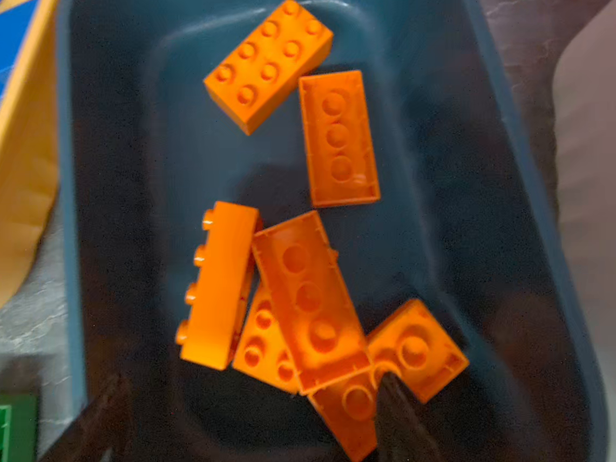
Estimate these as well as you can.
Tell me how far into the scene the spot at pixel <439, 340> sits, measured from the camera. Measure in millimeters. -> 178
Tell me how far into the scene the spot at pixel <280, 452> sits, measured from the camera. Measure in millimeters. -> 177
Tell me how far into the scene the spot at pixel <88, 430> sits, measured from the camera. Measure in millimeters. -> 72
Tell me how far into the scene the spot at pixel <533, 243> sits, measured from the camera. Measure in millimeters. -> 135
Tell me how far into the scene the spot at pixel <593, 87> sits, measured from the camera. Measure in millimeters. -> 171
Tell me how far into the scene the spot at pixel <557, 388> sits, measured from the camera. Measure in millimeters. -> 137
